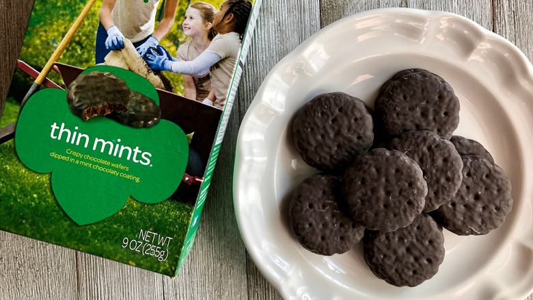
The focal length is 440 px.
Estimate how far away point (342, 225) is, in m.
0.244
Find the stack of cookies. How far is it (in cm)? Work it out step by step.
Position in the image: (394, 177)
Edges: (296, 148), (511, 206)
Apparent size = √((511 - 296)² + (206 - 148)²) = 223 px
Actual size ≈ 12.5 cm
Depth = focal length · actual size / apparent size = 440 · 12.5 / 223 = 24.7 cm
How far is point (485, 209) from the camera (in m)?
0.246
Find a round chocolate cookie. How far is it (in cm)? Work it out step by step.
Position in the image: (384, 190)
Edges: (350, 166), (419, 214)
Apparent size = √((419 - 350)² + (214 - 166)²) = 84 px
Actual size ≈ 4.5 cm
Depth = focal length · actual size / apparent size = 440 · 4.5 / 84 = 23.6 cm
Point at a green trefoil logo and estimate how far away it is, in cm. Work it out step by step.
Position in the image: (100, 155)
Edges: (15, 135), (183, 174)
Apparent size = √((183 - 15)² + (174 - 135)²) = 172 px
Actual size ≈ 9.3 cm
Depth = focal length · actual size / apparent size = 440 · 9.3 / 172 = 23.8 cm
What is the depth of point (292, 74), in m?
0.247
